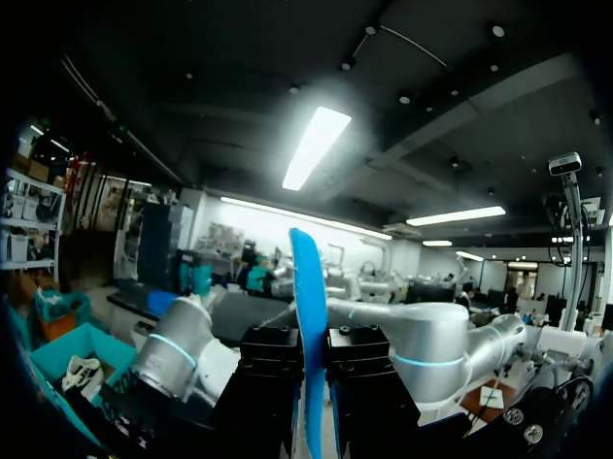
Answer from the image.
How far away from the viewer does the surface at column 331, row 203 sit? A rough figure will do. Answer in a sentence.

The surface at column 331, row 203 appears at a camera distance of 558 cm.

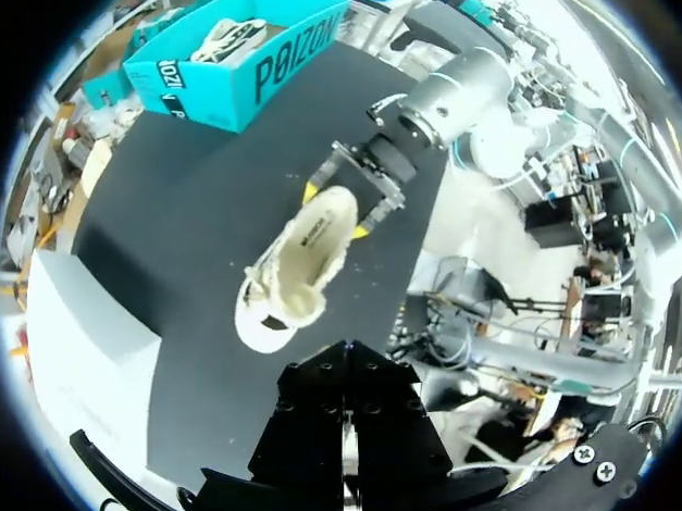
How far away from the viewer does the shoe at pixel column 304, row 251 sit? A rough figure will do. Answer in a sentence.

The shoe at pixel column 304, row 251 appears at a camera distance of 33 cm.

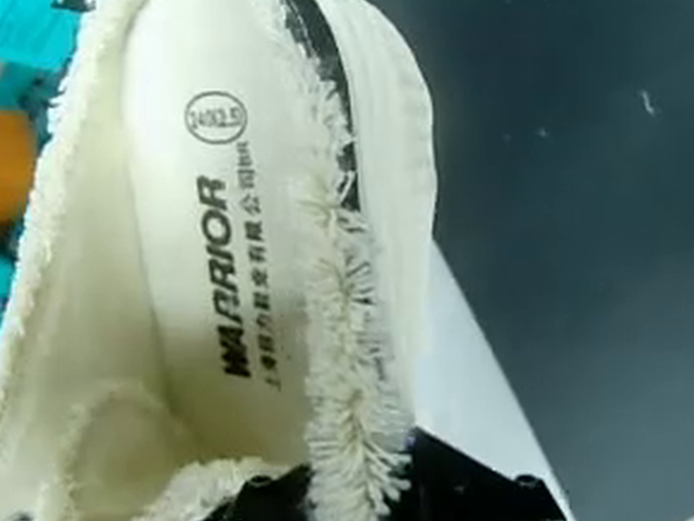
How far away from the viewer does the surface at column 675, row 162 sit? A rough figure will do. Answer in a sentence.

The surface at column 675, row 162 appears at a camera distance of 27 cm.

